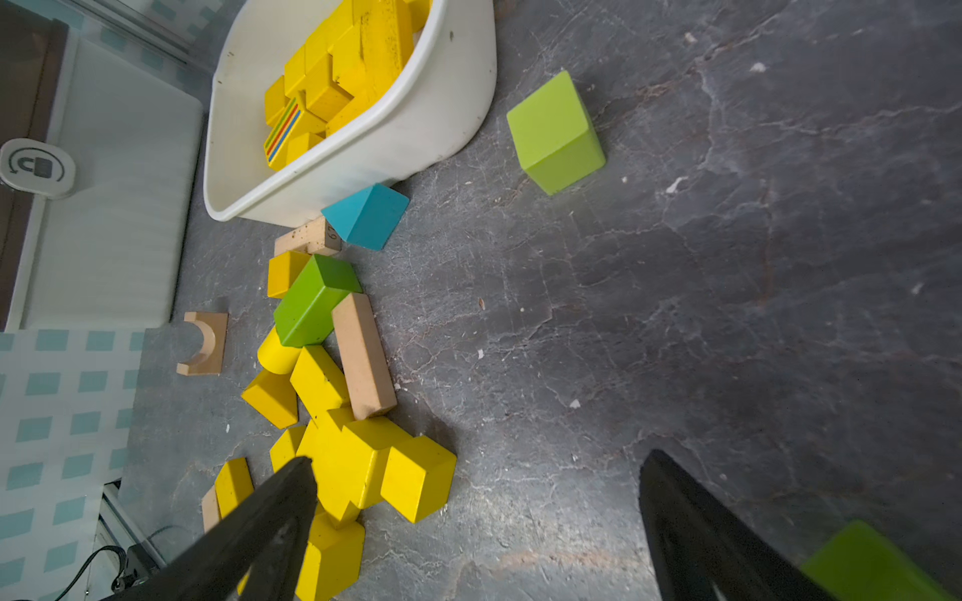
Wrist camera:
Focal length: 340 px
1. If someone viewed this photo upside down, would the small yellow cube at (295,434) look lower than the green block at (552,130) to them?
no
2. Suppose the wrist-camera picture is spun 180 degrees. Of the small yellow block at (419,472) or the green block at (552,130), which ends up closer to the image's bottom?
the green block
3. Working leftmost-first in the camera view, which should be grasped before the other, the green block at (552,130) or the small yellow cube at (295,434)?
the small yellow cube
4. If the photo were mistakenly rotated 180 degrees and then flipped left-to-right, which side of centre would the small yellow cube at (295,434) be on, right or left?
left
